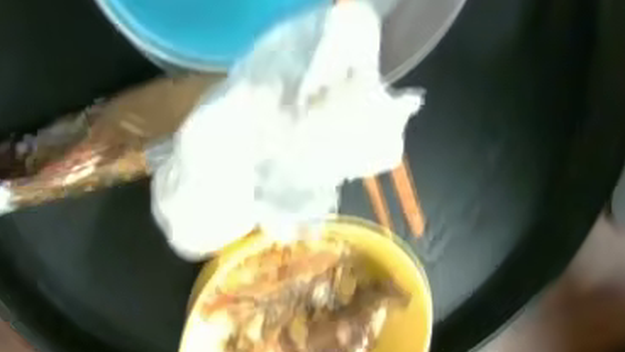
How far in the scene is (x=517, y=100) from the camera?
31.2 centimetres

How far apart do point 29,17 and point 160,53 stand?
0.06 metres

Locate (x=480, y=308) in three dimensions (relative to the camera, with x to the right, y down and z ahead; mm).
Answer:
(97, 78, 330)

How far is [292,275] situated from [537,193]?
6.24 inches

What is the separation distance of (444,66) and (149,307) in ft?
0.63

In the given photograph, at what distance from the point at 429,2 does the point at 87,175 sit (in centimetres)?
18.0

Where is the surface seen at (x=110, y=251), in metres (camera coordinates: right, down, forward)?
(-0.095, 0.035, 0.249)

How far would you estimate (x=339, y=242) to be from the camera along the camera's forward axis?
27.2cm

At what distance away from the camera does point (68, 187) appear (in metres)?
0.21

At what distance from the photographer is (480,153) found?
12.25 inches

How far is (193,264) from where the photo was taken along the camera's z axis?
0.871 feet

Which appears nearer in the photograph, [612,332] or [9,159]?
[9,159]

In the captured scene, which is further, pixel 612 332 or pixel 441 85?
pixel 612 332

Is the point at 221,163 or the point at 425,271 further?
the point at 425,271

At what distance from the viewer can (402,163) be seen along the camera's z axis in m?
0.29

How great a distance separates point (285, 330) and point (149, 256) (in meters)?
0.07

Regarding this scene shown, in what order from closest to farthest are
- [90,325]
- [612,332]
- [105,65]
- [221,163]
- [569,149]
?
[221,163] < [105,65] < [90,325] < [569,149] < [612,332]

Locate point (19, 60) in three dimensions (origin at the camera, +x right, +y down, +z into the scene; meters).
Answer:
(-0.122, -0.048, 0.218)

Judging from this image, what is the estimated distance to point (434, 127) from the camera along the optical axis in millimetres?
297

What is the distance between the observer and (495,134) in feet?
1.02

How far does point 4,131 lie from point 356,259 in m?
0.17

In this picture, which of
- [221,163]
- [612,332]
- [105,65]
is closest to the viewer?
[221,163]

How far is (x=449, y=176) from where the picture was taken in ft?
1.01
